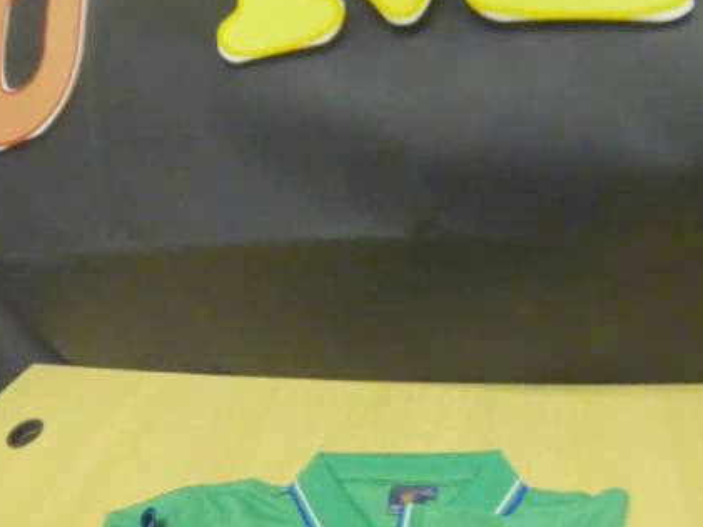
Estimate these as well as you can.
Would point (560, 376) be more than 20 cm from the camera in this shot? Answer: Yes.
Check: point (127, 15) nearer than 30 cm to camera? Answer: No.
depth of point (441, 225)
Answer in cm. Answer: 38.2 cm.
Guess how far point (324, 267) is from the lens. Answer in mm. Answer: 436 mm.
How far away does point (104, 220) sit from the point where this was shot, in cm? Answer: 49.4 cm.
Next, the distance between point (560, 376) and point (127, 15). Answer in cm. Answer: 55.8 cm.
